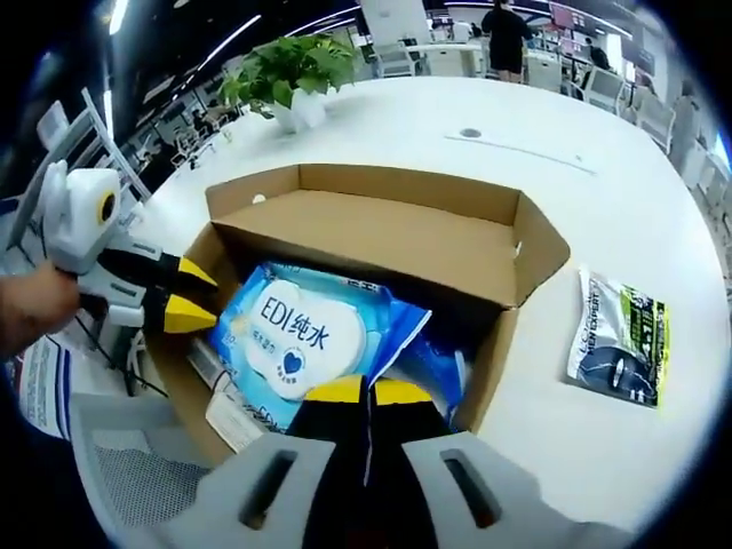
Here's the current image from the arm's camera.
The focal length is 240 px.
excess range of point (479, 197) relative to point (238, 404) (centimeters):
8.5
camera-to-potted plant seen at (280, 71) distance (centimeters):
39.6
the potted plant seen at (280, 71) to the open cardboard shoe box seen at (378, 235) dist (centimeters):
53.9
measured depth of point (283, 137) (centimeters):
60.2
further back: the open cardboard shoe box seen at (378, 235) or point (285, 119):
point (285, 119)
